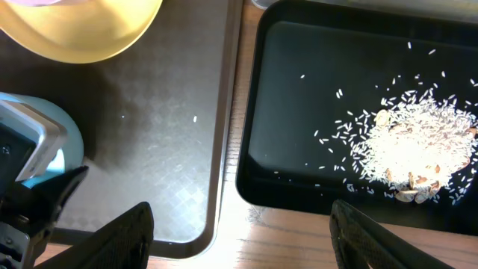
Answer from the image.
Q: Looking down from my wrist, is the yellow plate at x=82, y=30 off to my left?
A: yes
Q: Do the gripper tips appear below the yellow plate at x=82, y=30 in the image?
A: yes
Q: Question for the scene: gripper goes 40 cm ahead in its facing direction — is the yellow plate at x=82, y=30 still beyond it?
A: no
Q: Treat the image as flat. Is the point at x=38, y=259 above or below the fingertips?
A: below
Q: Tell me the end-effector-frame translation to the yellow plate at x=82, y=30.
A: left by 15.5 cm, up by 6.5 cm, forward by 18.7 cm
